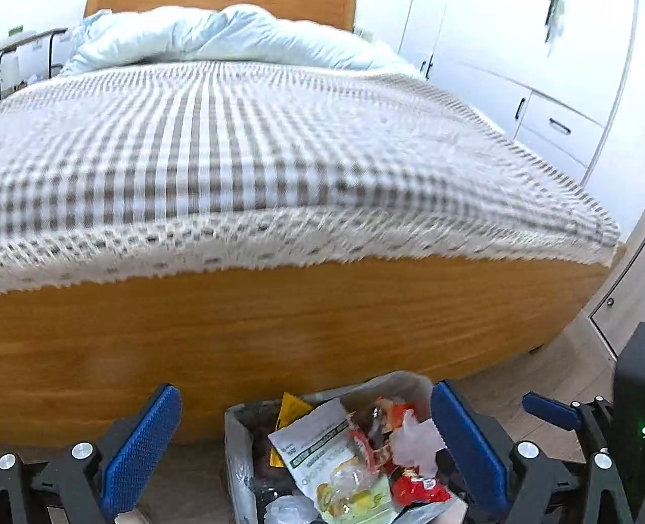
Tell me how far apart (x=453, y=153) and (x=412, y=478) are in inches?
14.30

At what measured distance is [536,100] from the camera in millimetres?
1060

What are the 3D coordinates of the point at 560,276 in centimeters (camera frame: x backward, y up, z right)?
(-37.7, -0.9, 36.4)

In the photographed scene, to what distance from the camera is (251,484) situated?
0.815 feet

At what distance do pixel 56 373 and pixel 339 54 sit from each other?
3.615 ft

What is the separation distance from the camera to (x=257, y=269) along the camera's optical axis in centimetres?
18.9

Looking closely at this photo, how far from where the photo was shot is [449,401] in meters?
0.095

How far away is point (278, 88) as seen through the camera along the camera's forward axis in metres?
0.409

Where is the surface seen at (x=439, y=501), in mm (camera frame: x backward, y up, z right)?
(-270, -276, 145)

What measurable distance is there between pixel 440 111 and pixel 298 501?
30.64 inches

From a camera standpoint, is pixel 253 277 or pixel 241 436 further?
pixel 241 436

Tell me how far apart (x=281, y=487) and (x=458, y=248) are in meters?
0.297

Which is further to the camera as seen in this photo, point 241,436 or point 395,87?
point 395,87

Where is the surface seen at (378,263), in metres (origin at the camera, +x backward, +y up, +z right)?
(-0.223, -0.001, 0.040)

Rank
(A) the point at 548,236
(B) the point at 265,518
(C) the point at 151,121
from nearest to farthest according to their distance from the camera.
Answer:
(C) the point at 151,121 < (B) the point at 265,518 < (A) the point at 548,236

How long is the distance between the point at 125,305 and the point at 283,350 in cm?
13.8

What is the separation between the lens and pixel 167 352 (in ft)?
0.698

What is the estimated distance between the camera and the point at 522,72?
3.560ft

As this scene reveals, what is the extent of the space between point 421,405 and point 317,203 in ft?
1.057

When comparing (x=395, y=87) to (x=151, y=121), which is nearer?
(x=151, y=121)

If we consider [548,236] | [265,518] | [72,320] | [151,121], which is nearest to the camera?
[72,320]

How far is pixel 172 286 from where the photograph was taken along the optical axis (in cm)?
17.4

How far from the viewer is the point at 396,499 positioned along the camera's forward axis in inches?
11.05
